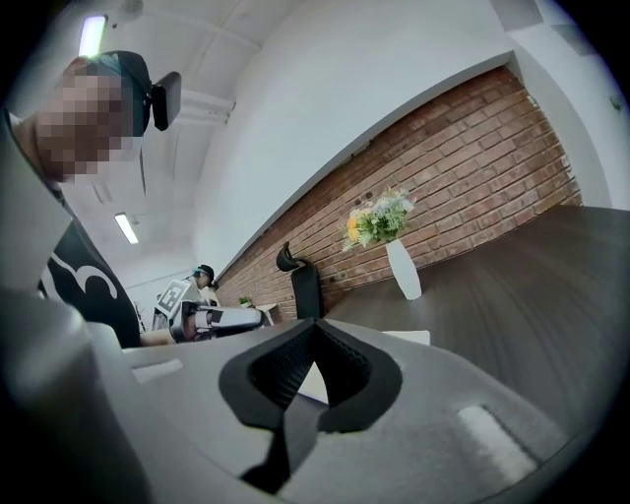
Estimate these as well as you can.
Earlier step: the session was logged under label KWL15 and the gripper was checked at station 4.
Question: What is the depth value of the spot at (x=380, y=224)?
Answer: The spot at (x=380, y=224) lies at roughly 17 in from the camera.

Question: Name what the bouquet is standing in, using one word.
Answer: Vase

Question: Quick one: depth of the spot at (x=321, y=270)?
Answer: The spot at (x=321, y=270) has a depth from the camera of 40 in.

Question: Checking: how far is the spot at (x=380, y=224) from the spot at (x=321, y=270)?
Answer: The distance separating the spot at (x=380, y=224) and the spot at (x=321, y=270) is roughly 26 in.

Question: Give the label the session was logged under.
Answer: KWL15

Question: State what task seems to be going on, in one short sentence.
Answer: A person seems to be using a hand-held gripper to handle something at a table.

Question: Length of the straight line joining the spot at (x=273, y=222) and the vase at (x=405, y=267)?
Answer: The Euclidean distance from the spot at (x=273, y=222) to the vase at (x=405, y=267) measures 41 in.

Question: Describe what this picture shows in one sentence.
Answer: A fisheye view from a gripper with black jaws shows a white vase of flowers on a dark table, a brick wall behind it, and people wearing headgear on the left.

